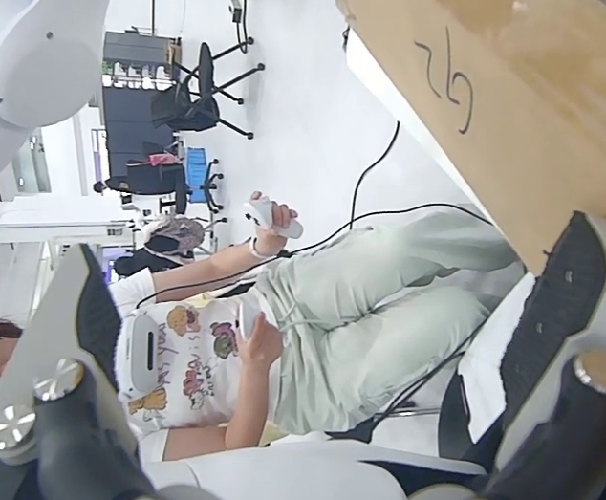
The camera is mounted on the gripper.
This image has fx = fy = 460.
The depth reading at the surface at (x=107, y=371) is 0.10 m.
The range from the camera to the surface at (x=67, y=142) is 5.35 m.
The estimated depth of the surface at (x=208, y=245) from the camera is 4.76 m.
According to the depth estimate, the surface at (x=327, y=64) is 2.17 m from the camera.
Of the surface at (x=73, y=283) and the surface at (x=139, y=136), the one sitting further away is the surface at (x=139, y=136).
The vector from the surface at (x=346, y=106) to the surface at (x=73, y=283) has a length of 2.01 m.
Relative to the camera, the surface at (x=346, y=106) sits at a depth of 1.99 m.
